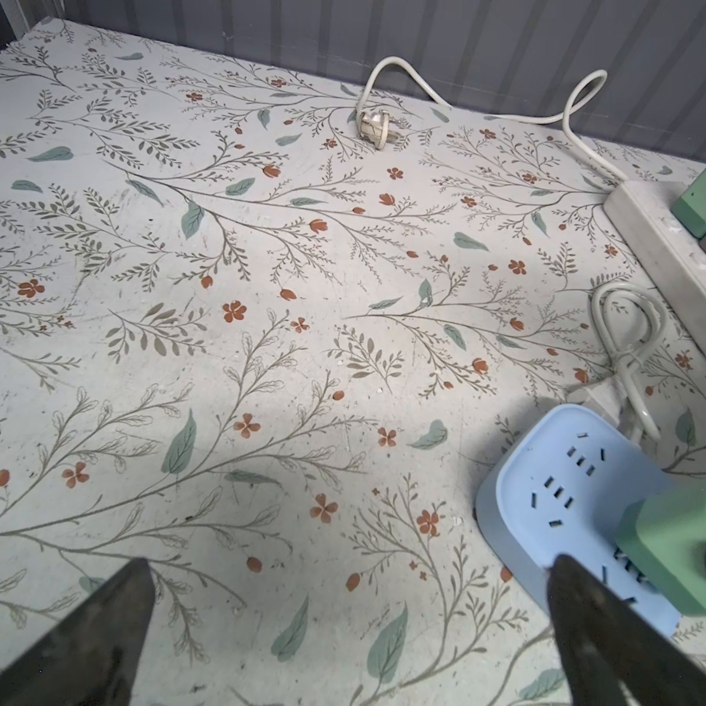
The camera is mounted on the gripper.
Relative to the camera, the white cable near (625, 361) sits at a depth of 285 mm.
